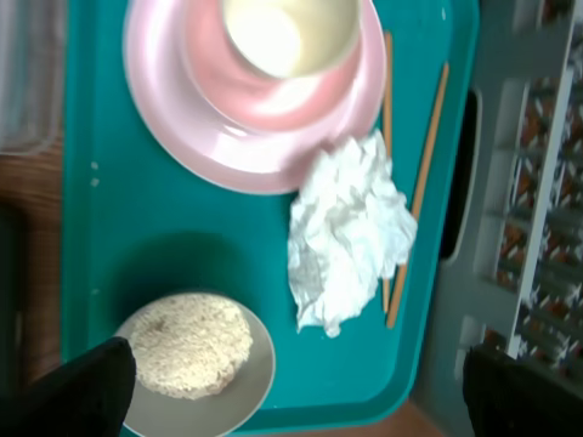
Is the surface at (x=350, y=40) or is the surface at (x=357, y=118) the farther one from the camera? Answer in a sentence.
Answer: Seen from the camera, of the surface at (x=350, y=40) and the surface at (x=357, y=118) the further one is the surface at (x=357, y=118).
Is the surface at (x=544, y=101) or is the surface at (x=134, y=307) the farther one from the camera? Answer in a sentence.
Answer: Seen from the camera, of the surface at (x=544, y=101) and the surface at (x=134, y=307) the further one is the surface at (x=134, y=307).
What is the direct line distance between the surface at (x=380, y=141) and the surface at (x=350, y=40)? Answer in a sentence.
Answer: A string stretched from the surface at (x=380, y=141) to the surface at (x=350, y=40) would measure 8.4 cm.
